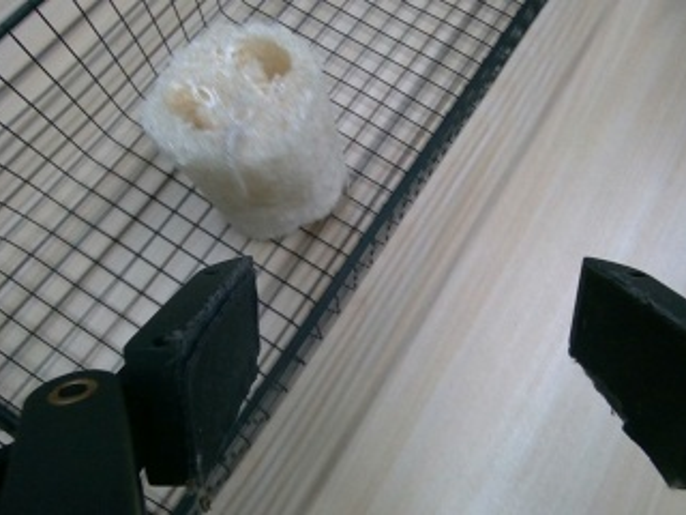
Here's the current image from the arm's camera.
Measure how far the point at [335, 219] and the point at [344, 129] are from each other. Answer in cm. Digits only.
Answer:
4.9
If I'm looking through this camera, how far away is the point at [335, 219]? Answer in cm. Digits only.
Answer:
22.8
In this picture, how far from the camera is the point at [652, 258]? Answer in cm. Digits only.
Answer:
22.1
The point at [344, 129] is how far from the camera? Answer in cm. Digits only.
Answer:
24.1
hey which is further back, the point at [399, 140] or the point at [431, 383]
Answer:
point at [399, 140]
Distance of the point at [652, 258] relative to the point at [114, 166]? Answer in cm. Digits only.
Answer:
27.0
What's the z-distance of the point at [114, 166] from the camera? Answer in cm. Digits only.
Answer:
23.5
